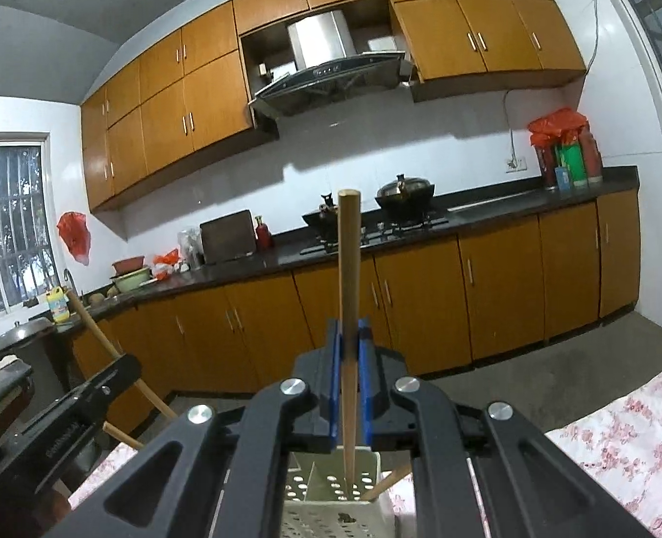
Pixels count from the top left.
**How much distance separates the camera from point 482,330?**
Approximately 4.3 feet

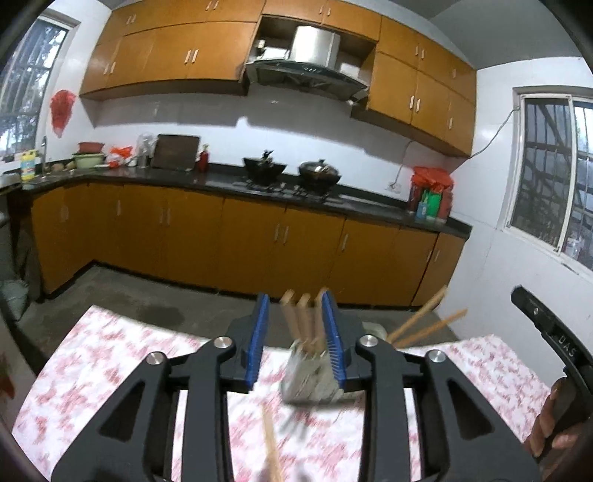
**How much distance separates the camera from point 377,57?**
Approximately 4.1 feet

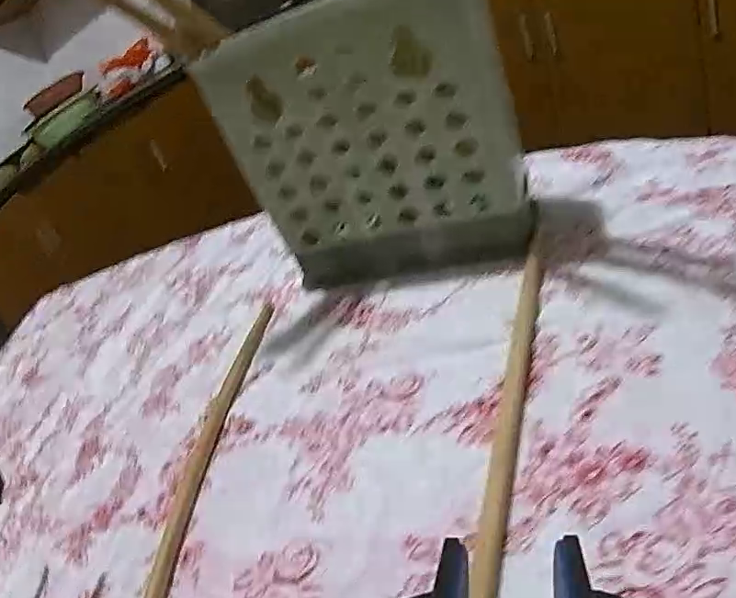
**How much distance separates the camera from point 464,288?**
Approximately 0.9 feet

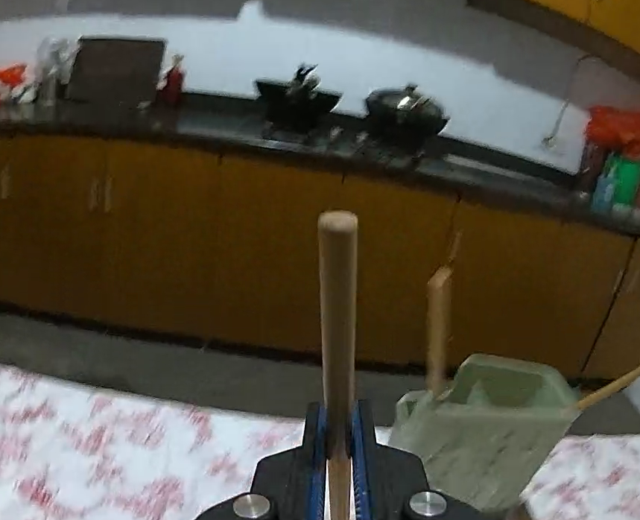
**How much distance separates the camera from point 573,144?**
Approximately 6.4 feet

